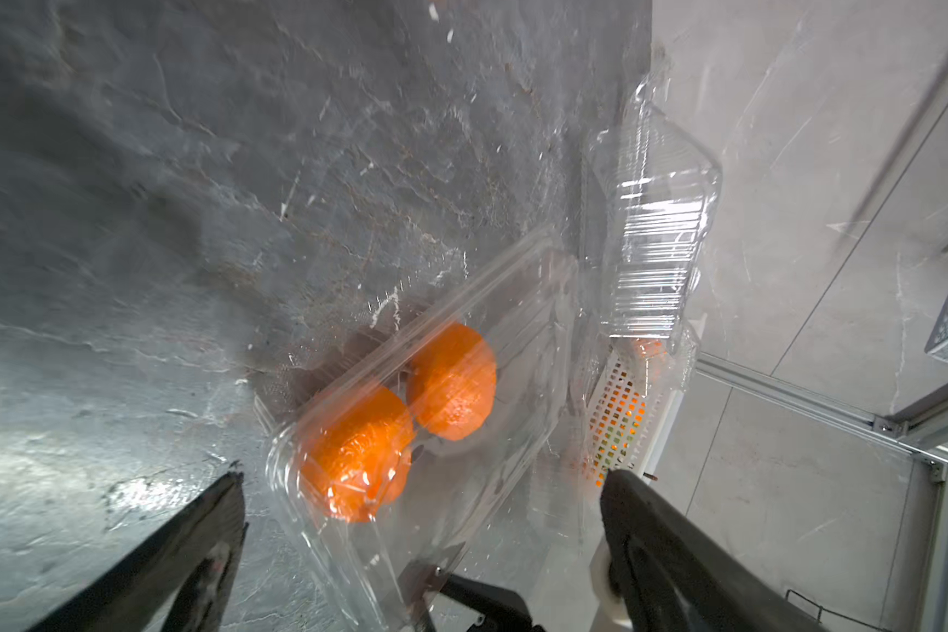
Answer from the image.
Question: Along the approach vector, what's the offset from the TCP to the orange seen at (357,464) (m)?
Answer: 0.051 m

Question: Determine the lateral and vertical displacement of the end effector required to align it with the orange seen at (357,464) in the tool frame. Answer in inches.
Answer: 1.2 in left; 2.0 in down

